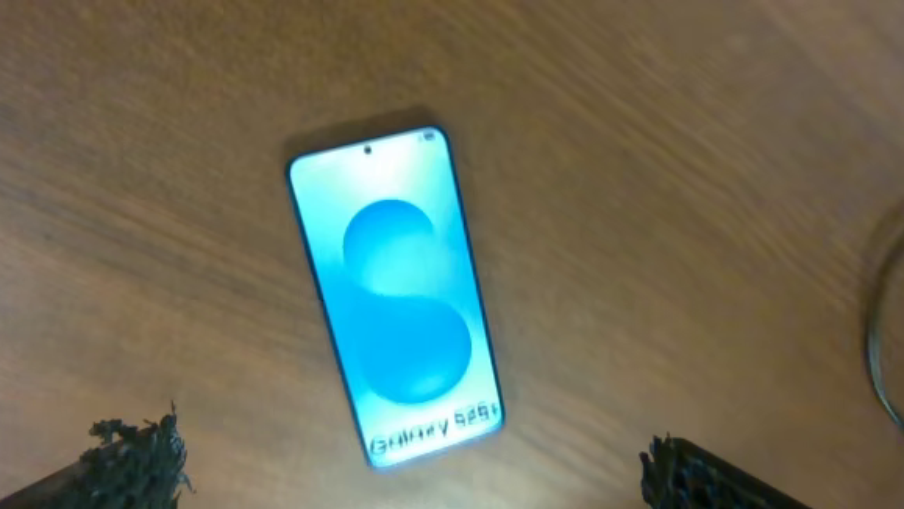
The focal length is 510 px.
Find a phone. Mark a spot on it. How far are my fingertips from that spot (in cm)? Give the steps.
Where the fingertips would meet: at (419, 461), depth ~ 9.5 cm
Phone: at (377, 197), depth ~ 23.4 cm
Ahead = object depth - fingertip depth = 23.4 - 9.5 = 13.9 cm
Right of the fingertips ~ -2.1 cm
Down from the fingertips ~ -7.3 cm
Distance = sqrt(ahead**2 + right**2 + down**2) = sqrt(13.9**2 + (-2.1)**2 + (-7.3)**2) = 15.8 cm
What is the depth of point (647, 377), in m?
0.300
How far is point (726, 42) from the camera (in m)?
0.275
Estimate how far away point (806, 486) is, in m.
0.348
